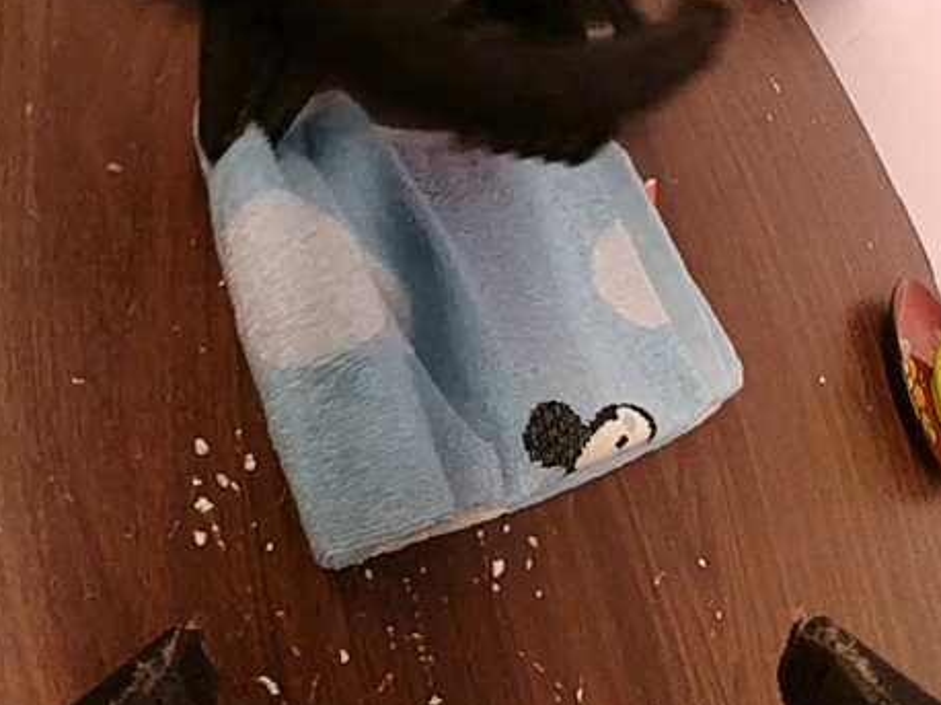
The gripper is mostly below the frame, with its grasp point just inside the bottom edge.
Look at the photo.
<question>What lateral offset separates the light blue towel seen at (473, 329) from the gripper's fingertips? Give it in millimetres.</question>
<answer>Left by 7 mm.</answer>
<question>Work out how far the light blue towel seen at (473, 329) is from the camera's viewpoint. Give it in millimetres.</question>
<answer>Around 200 mm.</answer>
